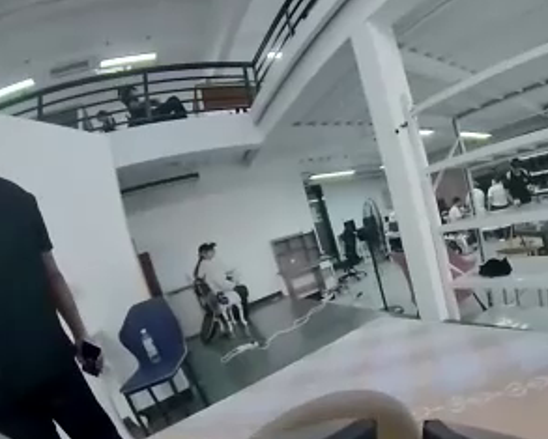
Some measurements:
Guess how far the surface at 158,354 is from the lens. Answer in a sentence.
I'd say 1.87 meters.
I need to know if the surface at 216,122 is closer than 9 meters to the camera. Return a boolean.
True
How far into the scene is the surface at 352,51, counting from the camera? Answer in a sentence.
The camera is 2.39 meters from the surface at 352,51.
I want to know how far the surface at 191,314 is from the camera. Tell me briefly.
Roughly 4.56 meters from the viewpoint.
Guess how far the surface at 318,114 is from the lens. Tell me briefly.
Roughly 4.29 meters.
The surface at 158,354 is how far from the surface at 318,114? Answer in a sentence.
My estimate is 3.70 meters.
